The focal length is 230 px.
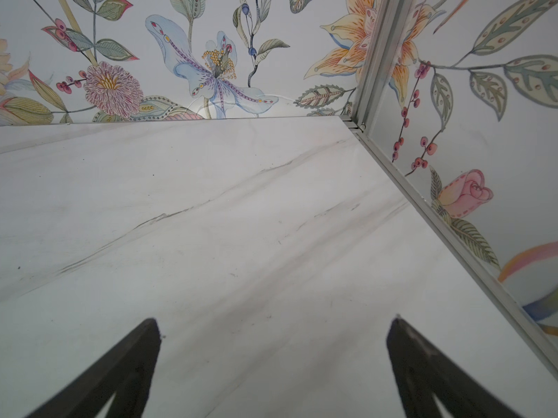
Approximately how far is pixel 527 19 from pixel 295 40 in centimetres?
29.5

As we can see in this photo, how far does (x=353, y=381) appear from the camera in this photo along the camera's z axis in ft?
0.532

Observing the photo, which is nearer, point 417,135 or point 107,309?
point 107,309

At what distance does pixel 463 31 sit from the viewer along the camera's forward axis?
0.284m

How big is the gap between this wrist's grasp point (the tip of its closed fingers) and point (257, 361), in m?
0.087

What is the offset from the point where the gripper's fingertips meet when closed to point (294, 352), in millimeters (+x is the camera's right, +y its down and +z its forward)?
(14, 49, 74)

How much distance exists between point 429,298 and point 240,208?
7.62 inches

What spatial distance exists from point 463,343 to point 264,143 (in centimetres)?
30.6

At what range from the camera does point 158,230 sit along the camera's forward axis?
9.22 inches

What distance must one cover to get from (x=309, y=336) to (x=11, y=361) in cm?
20.0

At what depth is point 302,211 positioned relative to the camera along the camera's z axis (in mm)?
266

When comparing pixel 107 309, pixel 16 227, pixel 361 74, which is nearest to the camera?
pixel 107 309

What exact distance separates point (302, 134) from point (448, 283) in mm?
272

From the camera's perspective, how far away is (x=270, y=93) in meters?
0.453

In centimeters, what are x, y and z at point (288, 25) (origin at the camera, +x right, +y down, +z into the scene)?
(1.5, -29.2, 38.4)

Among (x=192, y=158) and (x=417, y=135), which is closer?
(x=192, y=158)

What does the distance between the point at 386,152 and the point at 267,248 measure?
0.334 metres

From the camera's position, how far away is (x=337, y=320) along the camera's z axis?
18.8 centimetres

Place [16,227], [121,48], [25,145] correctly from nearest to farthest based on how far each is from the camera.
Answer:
[16,227] < [25,145] < [121,48]

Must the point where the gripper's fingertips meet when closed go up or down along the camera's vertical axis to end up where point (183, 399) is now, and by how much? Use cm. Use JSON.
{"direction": "down", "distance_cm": 6.4}

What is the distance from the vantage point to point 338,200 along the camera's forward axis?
28.2cm

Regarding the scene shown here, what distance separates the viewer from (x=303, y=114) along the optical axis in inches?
19.07

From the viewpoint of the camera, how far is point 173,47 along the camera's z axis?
377 mm

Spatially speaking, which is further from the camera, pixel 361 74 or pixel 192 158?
pixel 361 74

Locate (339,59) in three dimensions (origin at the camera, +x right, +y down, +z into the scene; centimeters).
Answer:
(11.2, -26.3, 42.8)

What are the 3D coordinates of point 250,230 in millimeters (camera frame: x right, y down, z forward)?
(-30, 20, 242)

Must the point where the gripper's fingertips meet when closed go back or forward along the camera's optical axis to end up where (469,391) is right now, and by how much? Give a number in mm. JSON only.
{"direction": "back", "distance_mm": 33}
